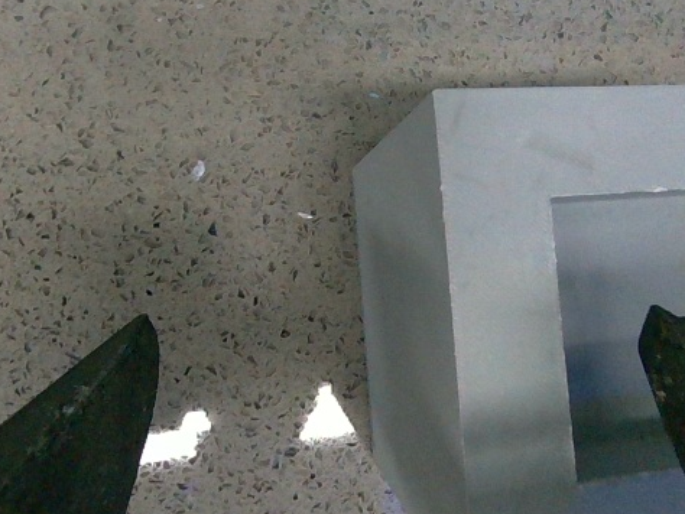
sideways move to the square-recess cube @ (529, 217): 0.9in to the right
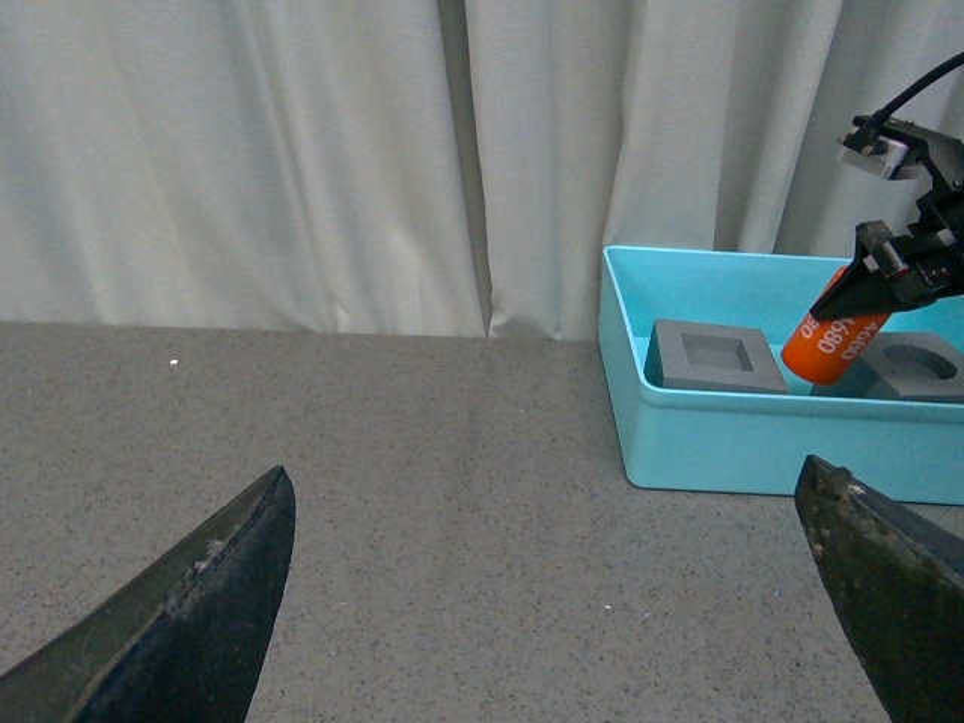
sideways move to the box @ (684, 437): 5.3in to the right
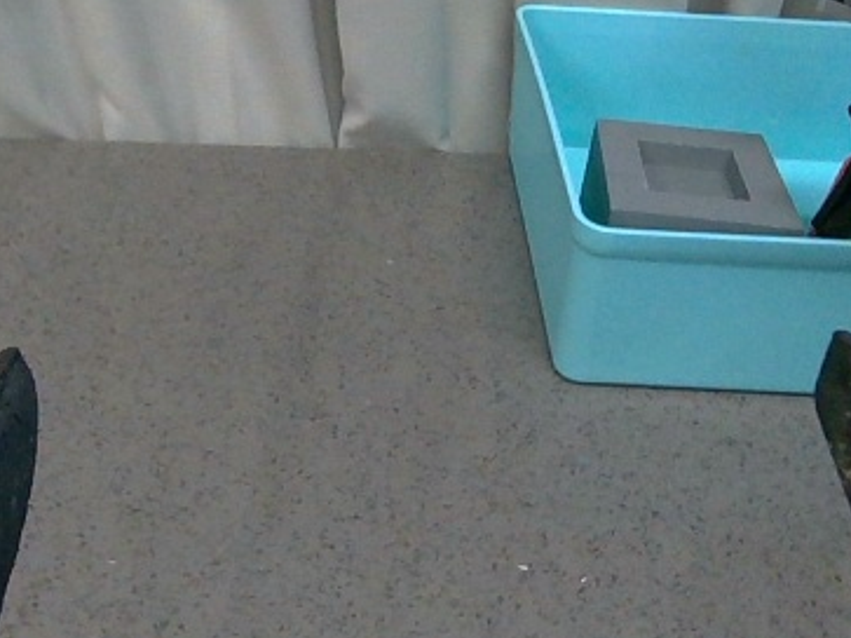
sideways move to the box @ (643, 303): 5.3in to the right
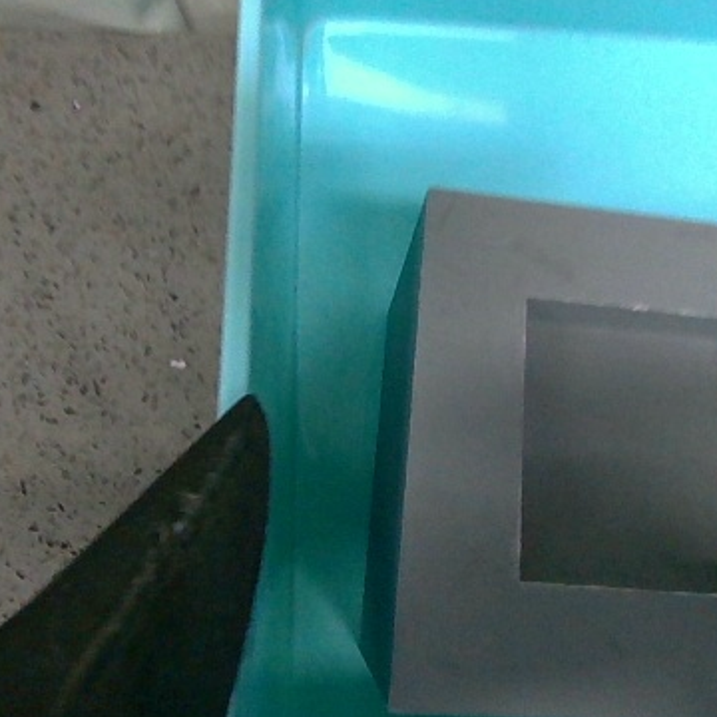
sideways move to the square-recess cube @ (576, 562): 0.6in to the right
